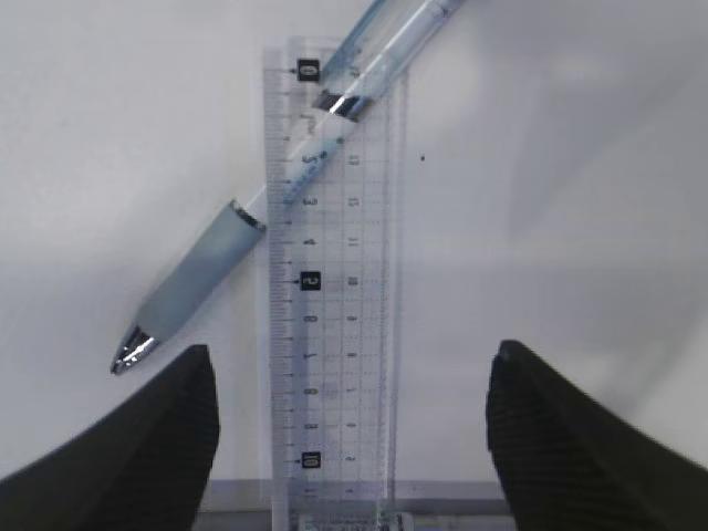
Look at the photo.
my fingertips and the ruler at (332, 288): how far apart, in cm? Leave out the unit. 2.4
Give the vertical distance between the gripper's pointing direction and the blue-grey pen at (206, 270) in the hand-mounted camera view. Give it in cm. 1.1 up
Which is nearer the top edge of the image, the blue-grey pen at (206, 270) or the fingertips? the blue-grey pen at (206, 270)
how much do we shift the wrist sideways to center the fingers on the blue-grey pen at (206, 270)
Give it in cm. 3.6 to the left
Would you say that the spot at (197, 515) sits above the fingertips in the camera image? no
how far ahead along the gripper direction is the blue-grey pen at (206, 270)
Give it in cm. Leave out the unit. 2.2
